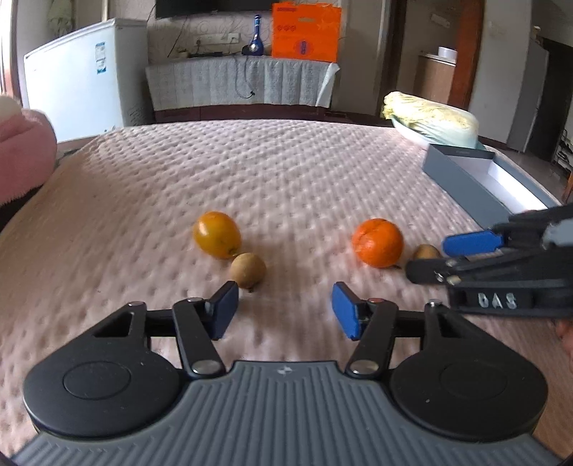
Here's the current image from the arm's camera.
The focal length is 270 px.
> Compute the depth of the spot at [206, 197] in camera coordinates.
approximately 25.9 centimeters
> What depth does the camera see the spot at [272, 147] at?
approximately 36.2 centimeters
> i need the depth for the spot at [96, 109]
approximately 124.3 centimeters
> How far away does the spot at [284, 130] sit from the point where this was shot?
approximately 41.6 centimeters
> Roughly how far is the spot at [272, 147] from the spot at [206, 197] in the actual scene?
approximately 14.4 centimeters
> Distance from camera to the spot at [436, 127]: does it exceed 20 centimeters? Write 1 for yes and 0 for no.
1
